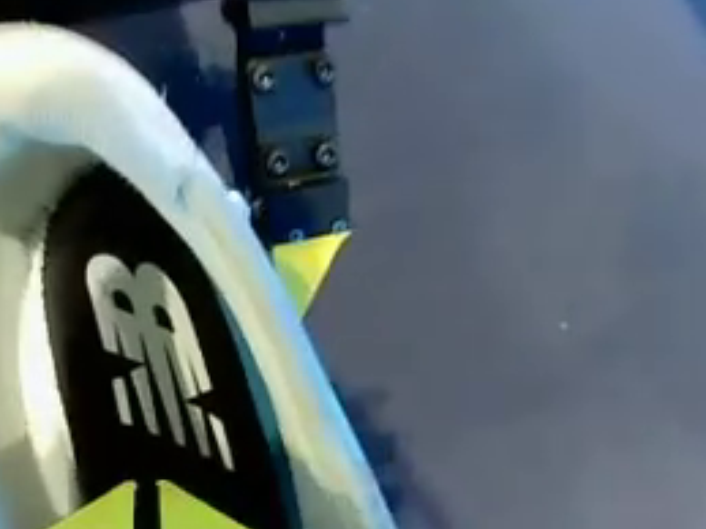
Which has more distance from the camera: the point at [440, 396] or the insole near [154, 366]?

The point at [440, 396].

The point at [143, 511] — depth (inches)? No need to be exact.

Around 4 inches.

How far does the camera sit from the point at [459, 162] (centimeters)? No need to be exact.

Around 21 centimeters.

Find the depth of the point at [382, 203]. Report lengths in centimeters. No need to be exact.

Around 20 centimeters.

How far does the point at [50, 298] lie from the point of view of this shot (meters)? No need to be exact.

Around 0.10 meters.

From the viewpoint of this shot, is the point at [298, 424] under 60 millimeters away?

Nope.

